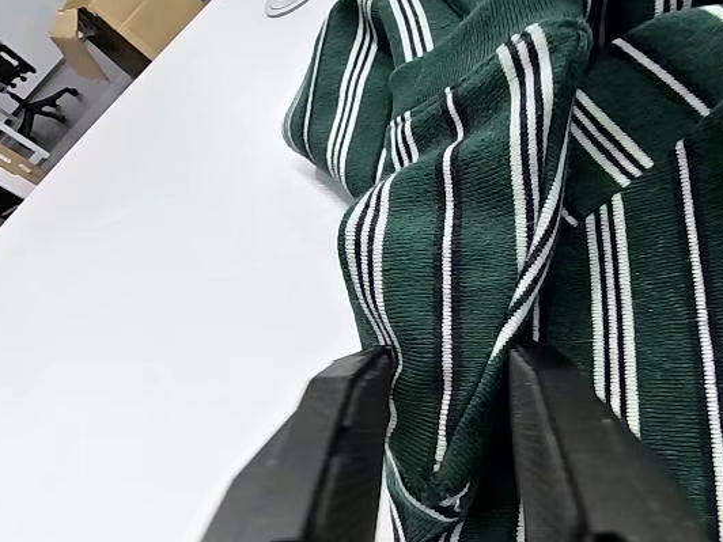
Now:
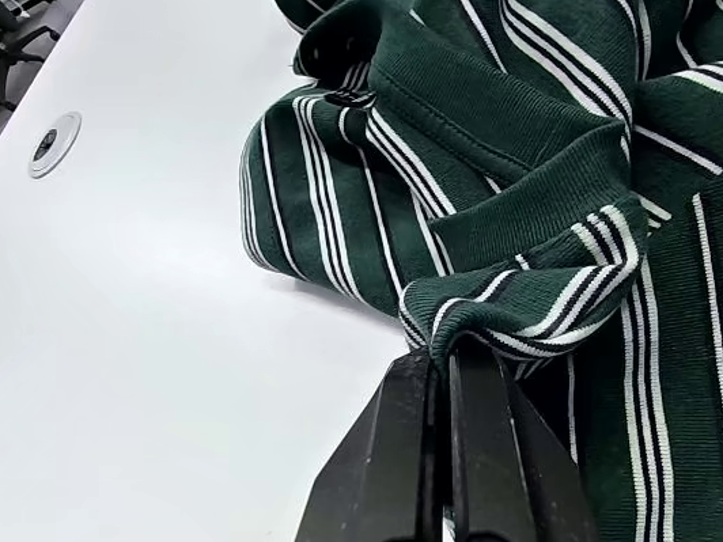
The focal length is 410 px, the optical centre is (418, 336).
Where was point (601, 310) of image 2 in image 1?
moved
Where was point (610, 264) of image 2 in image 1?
moved
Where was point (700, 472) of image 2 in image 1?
moved
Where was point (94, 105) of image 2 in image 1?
out of view
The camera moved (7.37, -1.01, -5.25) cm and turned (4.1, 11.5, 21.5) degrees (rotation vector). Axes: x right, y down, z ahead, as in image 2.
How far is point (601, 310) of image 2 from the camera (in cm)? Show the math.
In image 1: it moved, so can't triangulate
Depth by eye ≈ 9.7 cm
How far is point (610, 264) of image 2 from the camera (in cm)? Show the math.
In image 1: it moved, so can't triangulate
Depth by eye ≈ 10.2 cm
